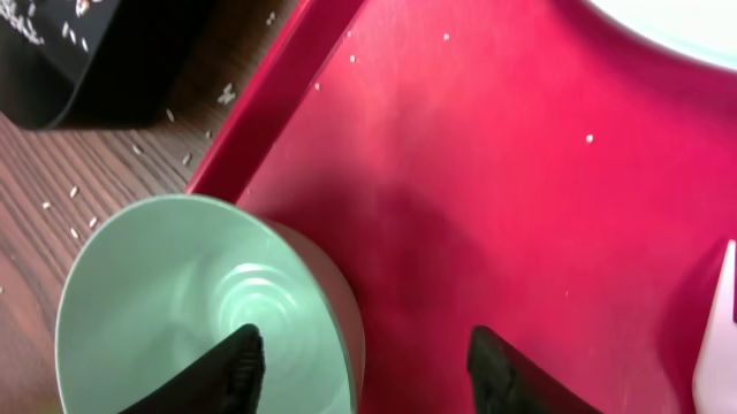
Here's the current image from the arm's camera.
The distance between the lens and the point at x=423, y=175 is 0.140 m.
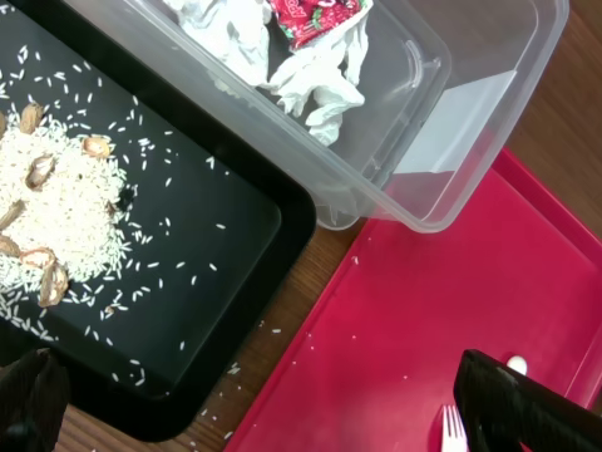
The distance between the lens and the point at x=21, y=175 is 0.238 m.
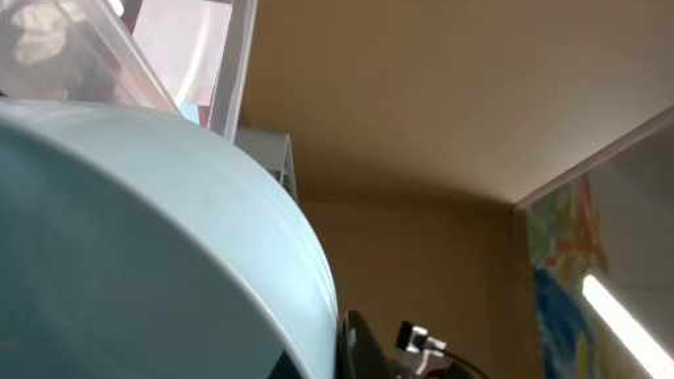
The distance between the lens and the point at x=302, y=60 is 0.676 m.
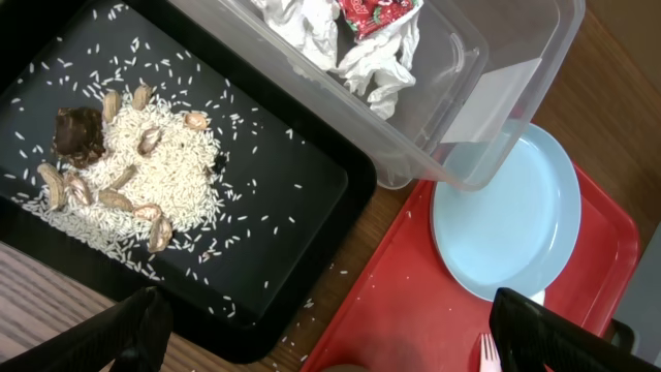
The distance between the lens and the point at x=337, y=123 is 0.252 m.
